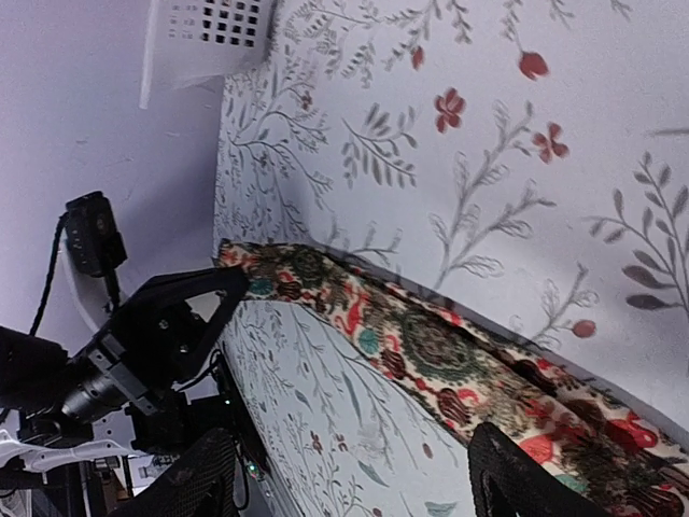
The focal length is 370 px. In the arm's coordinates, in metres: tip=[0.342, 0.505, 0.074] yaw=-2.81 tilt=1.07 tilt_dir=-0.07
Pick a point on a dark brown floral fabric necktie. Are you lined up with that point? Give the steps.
Dark brown floral fabric necktie: at (469, 377)
Spot straight below the gripper: (467, 397)
Gap right in the image ≈ -0.001 m
Gap up in the image ≈ 0.007 m
Image right, in the arm's axes = (cos(yaw), sin(yaw)) = (cos(-2.81), sin(-2.81)) = (-0.946, -0.326)
Image up, in the arm's axes = (-sin(yaw), cos(yaw)) = (0.326, -0.946)
Move = gap right * image right + gap up * image up = -0.001 * (-0.946, -0.326) + 0.007 * (0.326, -0.946) = (0.003, -0.006) m
Target = tip + move = (0.342, 0.505) + (0.003, -0.006) = (0.345, 0.499) m
Distance to move = sqrt(0.003^2 + (-0.006)^2) = 0.007 m
Lined up (within 0.02 m)? 0.007 < 0.02, so yes
